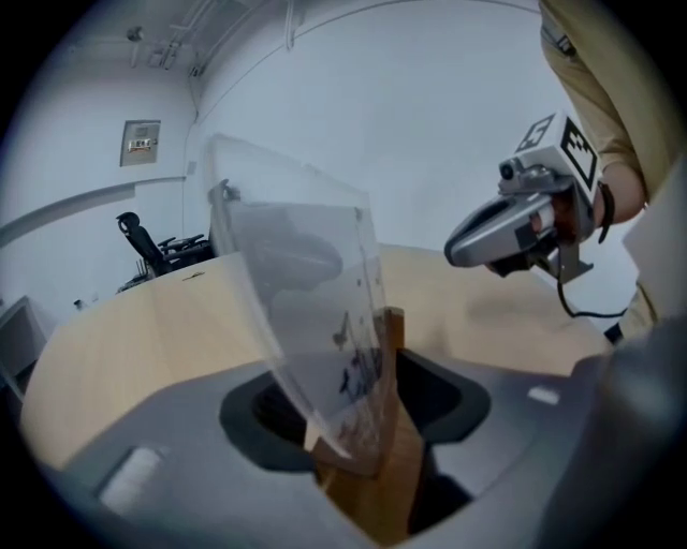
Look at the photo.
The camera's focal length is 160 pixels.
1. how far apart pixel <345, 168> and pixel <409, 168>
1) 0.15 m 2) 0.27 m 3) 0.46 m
2
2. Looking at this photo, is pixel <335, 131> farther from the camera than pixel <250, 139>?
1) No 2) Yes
1
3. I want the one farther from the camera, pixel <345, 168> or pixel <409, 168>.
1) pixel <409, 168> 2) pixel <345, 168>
2
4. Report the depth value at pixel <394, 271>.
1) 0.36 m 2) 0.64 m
1
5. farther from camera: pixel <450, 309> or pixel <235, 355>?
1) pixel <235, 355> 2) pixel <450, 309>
2
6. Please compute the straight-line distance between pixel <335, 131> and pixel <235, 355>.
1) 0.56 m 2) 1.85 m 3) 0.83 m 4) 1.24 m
3
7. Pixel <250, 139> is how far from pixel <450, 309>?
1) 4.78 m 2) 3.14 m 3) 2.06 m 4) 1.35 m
4
